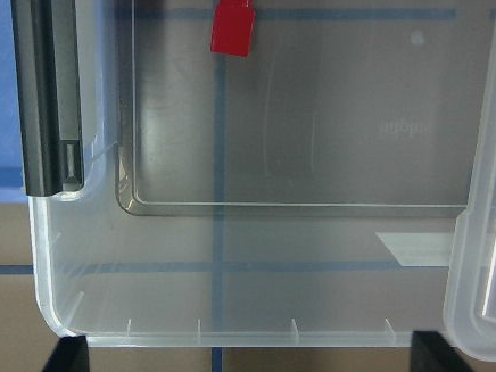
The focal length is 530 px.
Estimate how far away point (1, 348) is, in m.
0.527
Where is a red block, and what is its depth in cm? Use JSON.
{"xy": [233, 11], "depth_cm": 41.6}
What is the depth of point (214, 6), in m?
0.450
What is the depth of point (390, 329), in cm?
33.8
